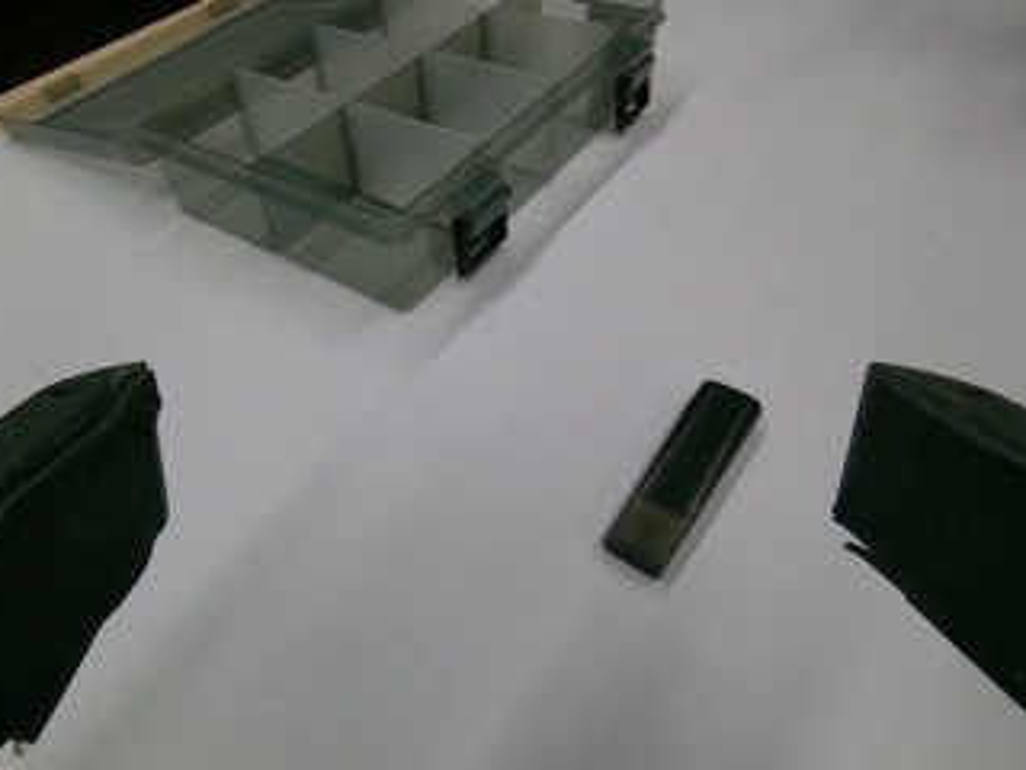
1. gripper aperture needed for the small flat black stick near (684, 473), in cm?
1.7
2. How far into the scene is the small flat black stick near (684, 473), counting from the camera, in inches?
7.3
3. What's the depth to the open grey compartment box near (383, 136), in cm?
25.8
